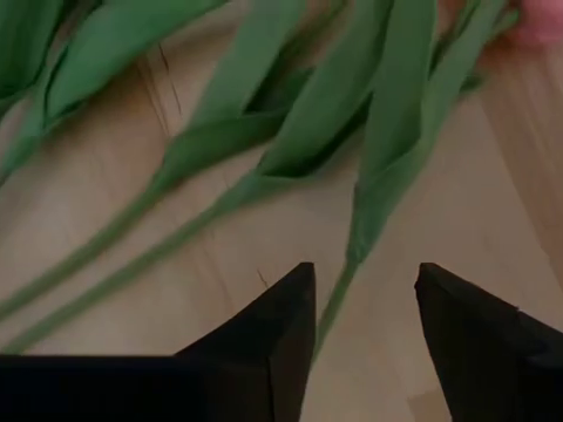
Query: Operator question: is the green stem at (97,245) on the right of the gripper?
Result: no
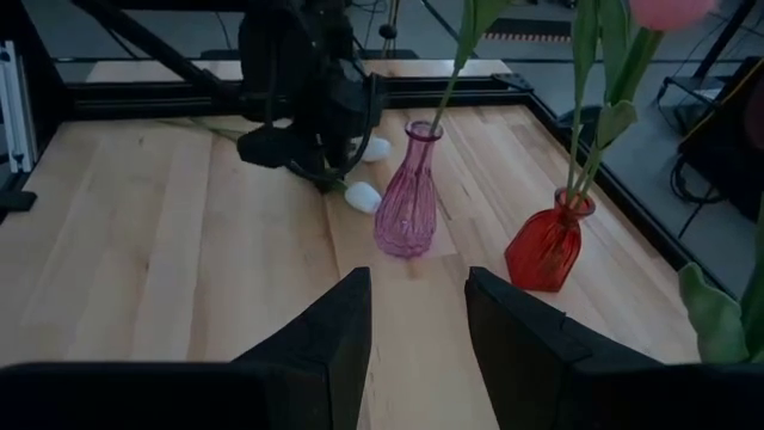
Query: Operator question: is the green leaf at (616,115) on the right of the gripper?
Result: yes
